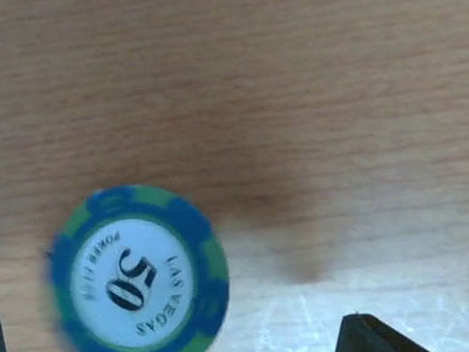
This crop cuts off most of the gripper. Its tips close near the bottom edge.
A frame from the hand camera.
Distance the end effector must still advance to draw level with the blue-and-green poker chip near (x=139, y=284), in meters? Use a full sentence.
In the gripper's forward direction, the gap from the tips to the blue-and-green poker chip near (x=139, y=284) measures 0.008 meters.
